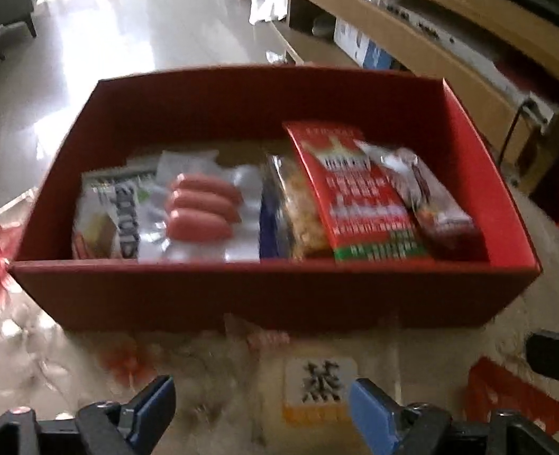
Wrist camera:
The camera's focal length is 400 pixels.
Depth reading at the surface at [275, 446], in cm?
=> Around 15.1 cm.
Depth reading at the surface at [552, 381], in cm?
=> Around 20.4 cm.
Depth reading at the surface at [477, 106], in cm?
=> Around 38.8 cm.
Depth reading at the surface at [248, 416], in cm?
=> Around 18.7 cm.
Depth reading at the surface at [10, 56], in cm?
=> Around 113.5 cm.
